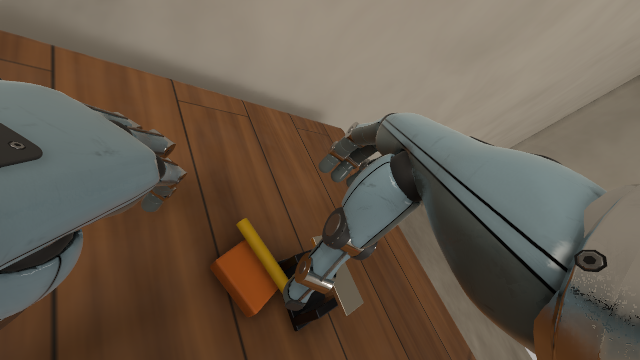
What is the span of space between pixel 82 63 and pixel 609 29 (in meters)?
1.995

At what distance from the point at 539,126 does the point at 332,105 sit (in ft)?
10.926

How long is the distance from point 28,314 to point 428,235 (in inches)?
119.06

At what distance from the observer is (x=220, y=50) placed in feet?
1.438

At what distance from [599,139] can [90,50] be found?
445.6 centimetres

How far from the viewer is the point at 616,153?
8.868ft

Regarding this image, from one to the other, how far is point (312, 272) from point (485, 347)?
2.946 meters

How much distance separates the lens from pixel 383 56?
636mm

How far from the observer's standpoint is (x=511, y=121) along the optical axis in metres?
1.941

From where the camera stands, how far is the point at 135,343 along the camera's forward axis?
180mm

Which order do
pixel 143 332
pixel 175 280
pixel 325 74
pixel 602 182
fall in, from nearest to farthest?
pixel 143 332, pixel 175 280, pixel 325 74, pixel 602 182

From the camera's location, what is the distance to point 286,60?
20.38 inches

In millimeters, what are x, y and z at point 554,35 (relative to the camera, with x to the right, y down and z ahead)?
(960, -592, 947)

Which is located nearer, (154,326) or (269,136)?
(154,326)

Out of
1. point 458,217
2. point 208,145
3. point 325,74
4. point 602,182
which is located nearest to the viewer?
point 458,217

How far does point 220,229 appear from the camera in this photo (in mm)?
275

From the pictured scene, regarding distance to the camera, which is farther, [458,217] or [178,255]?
[178,255]

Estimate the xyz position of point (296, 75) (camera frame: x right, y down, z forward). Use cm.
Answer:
(-5.8, -25.6, 56.6)

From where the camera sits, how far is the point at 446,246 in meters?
0.069

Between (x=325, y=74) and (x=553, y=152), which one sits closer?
(x=325, y=74)

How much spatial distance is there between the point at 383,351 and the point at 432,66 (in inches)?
32.21

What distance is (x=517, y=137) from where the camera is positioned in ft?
9.169

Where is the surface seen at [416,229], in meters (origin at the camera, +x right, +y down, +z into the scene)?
(1.086, 0.557, 2.602)
